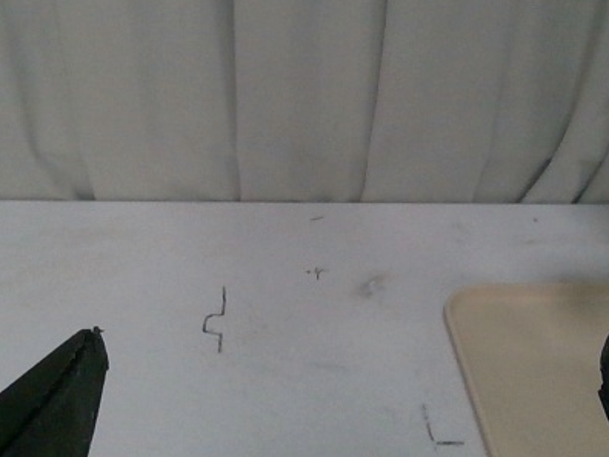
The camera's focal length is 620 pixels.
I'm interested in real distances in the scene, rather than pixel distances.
How far do you reckon pixel <523, 131> is from pixel <342, 377>? Round it. 29cm
Is pixel <369, 77> more remote from the camera than pixel <360, 383>? yes
Which object lies further away from the lens, pixel <523, 131> or pixel <495, 354>? pixel <523, 131>
What distance is there between pixel <495, 354> and pixel <360, 383>? Round it. 10cm
Depth reading at pixel <342, 377>? Round it. 43cm
the depth at pixel <392, 380>? Round it. 43cm
How far would I have to move to get from pixel <369, 77> to pixel <392, 380> in a straight line? Round it. 25cm
